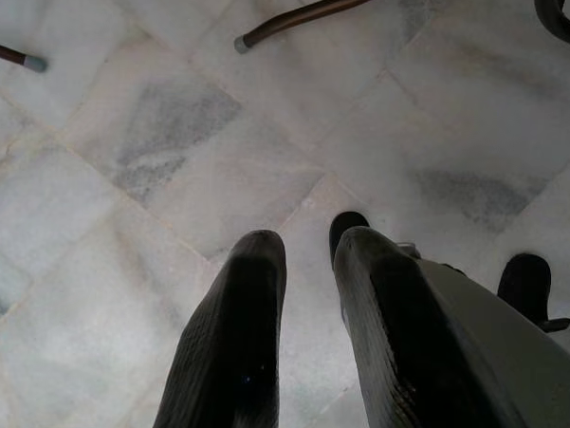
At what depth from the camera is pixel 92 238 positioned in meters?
0.695

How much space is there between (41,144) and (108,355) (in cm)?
40.6

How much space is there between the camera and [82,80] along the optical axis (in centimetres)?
70.1

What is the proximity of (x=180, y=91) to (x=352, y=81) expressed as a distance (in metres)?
0.302

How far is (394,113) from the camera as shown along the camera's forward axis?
2.160 ft

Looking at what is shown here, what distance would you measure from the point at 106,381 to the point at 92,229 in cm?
27.7

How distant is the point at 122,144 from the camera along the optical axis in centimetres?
69.3

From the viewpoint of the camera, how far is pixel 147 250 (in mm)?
685

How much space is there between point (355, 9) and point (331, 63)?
0.340 feet

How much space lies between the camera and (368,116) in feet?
2.168

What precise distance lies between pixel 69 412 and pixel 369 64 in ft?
2.690

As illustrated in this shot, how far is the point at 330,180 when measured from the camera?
661mm

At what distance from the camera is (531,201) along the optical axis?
638 millimetres

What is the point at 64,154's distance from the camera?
702 millimetres

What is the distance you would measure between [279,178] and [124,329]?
38.7 centimetres

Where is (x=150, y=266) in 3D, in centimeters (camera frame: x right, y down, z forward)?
(-24.0, 9.3, 68.5)

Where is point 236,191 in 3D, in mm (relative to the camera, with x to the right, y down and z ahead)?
(-84, -40, 674)

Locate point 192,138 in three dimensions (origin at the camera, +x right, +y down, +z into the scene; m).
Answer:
(-0.165, -0.134, 0.682)
